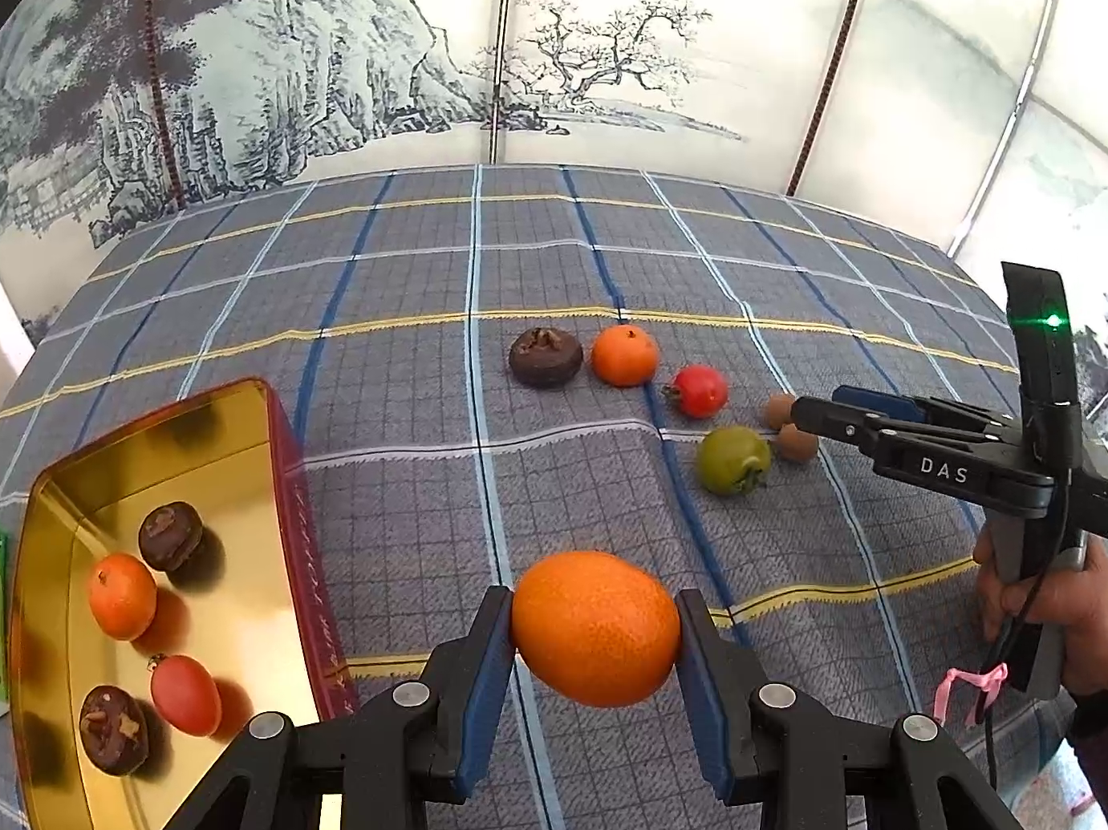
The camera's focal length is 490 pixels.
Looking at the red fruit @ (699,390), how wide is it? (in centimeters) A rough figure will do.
3 cm
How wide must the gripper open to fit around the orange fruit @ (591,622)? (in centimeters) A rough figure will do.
4 cm
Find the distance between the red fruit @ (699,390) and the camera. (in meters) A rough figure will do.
0.27 m
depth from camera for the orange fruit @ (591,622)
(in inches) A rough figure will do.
4 in
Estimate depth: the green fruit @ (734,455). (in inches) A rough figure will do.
9 in
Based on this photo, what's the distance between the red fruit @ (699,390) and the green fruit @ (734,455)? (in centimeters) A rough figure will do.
5 cm
